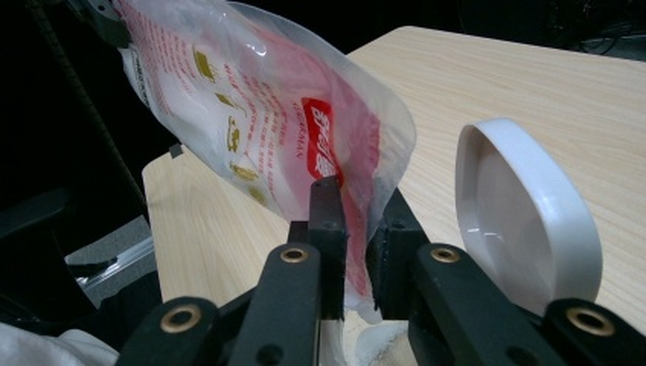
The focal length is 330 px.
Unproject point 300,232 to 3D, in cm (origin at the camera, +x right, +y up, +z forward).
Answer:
(-0.6, -1.4, 9.2)

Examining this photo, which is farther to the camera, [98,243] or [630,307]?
[98,243]

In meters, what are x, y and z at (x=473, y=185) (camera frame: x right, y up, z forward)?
(0.071, -0.001, 0.156)

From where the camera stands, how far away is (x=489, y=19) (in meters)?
1.373

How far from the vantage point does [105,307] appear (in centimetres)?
45.6

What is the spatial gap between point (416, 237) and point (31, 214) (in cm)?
54.2

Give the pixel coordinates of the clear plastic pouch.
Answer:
[259,115]

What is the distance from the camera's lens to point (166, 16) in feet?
0.475

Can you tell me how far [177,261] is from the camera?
1.238 feet

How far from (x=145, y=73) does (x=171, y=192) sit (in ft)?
1.129

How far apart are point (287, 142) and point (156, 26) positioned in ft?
0.283

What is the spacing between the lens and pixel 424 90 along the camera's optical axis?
0.483 meters

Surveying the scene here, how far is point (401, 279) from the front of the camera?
0.080 metres

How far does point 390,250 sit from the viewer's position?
78mm

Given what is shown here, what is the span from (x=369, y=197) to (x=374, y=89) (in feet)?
0.092

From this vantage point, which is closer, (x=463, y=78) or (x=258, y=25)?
(x=258, y=25)

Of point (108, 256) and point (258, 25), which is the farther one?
point (108, 256)

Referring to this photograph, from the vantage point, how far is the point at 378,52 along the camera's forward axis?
0.630m
